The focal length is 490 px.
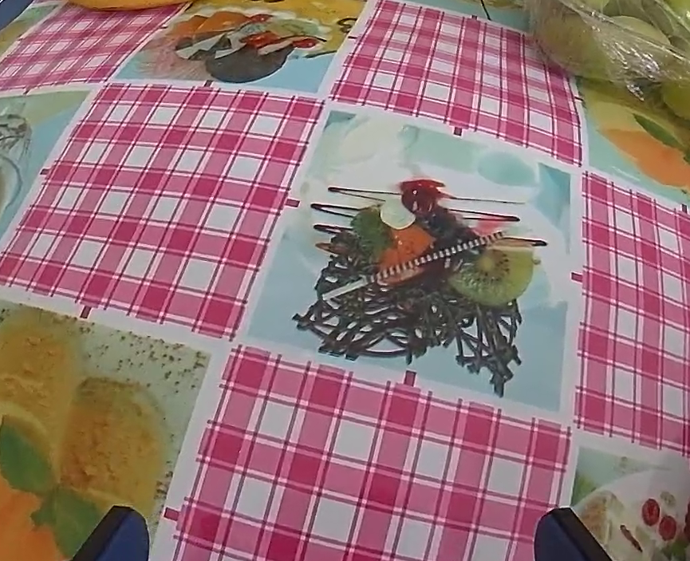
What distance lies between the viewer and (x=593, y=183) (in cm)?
21.1

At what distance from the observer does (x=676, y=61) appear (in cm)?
20.7

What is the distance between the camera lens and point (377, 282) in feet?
0.593

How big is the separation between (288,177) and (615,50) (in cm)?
18.9

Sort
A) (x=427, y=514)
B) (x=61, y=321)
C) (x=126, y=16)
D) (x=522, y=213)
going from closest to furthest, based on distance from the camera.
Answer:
(x=427, y=514)
(x=61, y=321)
(x=522, y=213)
(x=126, y=16)

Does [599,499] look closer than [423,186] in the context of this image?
Yes

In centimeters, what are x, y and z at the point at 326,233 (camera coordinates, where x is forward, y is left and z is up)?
(19.0, 0.7, 1.8)

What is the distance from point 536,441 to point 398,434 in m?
0.049

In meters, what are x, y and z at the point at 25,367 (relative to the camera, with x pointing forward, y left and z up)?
(0.160, 0.125, -0.028)

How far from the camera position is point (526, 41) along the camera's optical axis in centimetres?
27.4

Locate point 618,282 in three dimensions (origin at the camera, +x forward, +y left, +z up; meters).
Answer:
(0.185, -0.115, 0.004)

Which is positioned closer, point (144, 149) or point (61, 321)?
point (61, 321)

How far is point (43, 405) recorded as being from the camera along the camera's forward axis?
0.153 meters

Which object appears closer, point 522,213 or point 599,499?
point 599,499

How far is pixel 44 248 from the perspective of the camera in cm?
18.6

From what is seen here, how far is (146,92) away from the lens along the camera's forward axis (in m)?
0.231

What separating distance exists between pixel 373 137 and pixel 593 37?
137mm

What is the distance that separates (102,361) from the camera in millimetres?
162

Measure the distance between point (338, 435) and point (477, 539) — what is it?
0.058 meters

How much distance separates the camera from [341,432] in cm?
15.3

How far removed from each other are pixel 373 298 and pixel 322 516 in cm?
7.9

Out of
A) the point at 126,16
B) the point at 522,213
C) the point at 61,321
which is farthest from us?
the point at 126,16

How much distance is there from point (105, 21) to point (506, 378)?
1.092 feet
